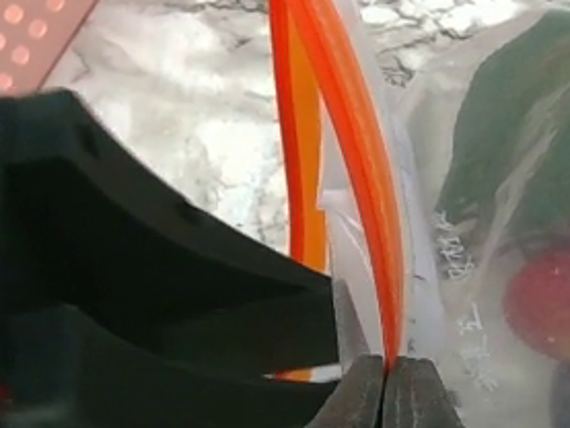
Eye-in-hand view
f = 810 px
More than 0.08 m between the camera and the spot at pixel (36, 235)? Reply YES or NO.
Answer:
YES
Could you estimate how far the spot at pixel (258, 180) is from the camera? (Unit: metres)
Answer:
0.367 m
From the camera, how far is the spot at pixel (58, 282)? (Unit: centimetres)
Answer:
17.5 cm
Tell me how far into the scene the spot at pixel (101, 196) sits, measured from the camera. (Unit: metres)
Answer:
0.167 m
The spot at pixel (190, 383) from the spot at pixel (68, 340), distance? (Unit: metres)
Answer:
0.032 m
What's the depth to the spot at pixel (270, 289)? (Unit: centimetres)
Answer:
19.6 cm
